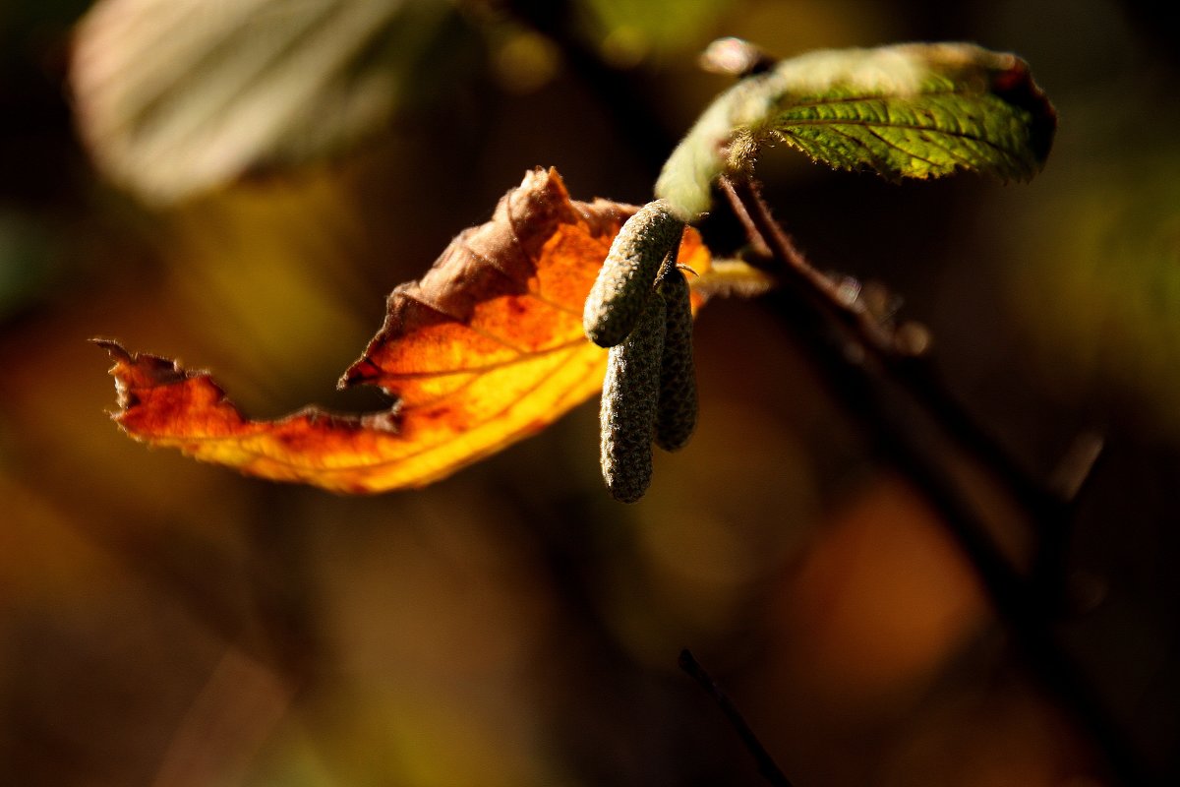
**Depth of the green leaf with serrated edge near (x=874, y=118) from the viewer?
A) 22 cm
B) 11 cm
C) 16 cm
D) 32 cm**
C

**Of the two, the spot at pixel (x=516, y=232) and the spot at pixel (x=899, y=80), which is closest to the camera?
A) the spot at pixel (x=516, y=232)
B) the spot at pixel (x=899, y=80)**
B

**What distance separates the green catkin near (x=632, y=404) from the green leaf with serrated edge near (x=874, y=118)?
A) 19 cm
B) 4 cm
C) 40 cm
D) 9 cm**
B

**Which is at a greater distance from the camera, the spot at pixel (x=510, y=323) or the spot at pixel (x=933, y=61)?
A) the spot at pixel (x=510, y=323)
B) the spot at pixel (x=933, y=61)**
A

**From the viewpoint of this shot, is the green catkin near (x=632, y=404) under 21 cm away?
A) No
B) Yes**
B

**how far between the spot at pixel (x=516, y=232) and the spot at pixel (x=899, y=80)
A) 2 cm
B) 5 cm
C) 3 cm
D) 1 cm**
B

